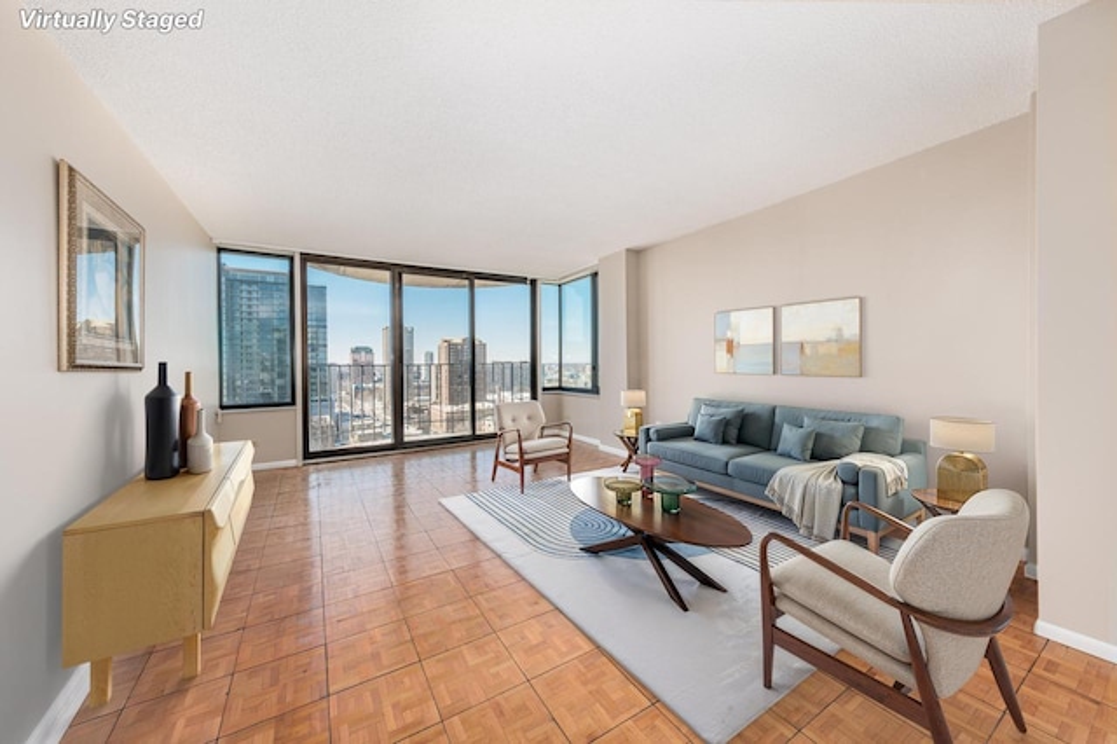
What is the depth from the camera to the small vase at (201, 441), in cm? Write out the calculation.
Opposite edges: (200, 408), (200, 474)
True size across the view ≈ 36.4 cm
Apparent size = 474 − 408 = 66 px
Focal length ≈ 420 px
Distance = focal length × true size ÷ apparent size = 420 × 36.4 ÷ 66 = 231.6 cm
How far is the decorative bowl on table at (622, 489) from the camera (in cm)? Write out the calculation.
Opposite edges: (604, 486), (641, 486)
True size across the view ≈ 24.7 cm
Apparent size = 641 − 604 = 37 px
Distance = focal length × true size ÷ apparent size = 420 × 24.7 ÷ 37 = 280.4 cm
